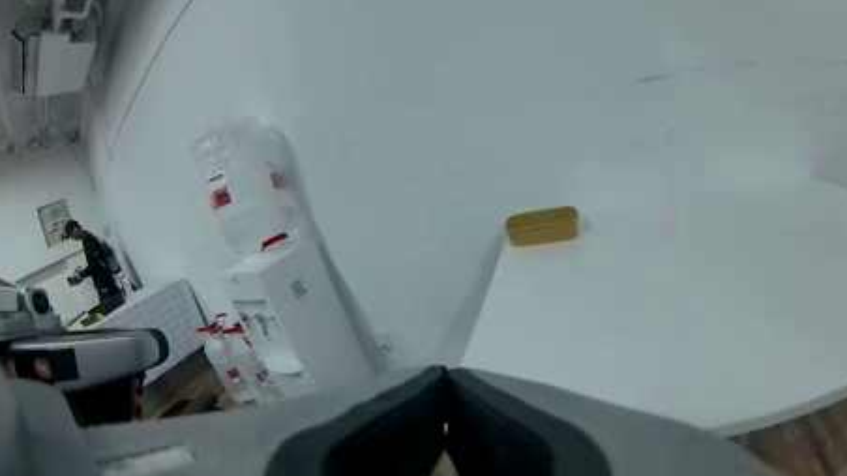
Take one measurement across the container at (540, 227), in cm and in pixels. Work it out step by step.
Actual span ~ 16.2 cm
Opposite edges: (507, 232), (577, 222)
Span in pixels = sqrt((577 - 507)**2 + (232 - 222)**2) = 71 px
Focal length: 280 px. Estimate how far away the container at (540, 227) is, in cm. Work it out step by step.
Distance from the camera = focal length * actual span / span in pixels = 280 * 16.2 / 71 = 63.9 cm
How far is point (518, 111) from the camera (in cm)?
69.9
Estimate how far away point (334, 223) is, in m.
1.03
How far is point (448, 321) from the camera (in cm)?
98.7
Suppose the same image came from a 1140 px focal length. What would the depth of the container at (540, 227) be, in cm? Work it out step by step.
Distance from the camera = focal length * actual span / span in pixels = 1140 * 16.2 / 71 = 260.1 cm
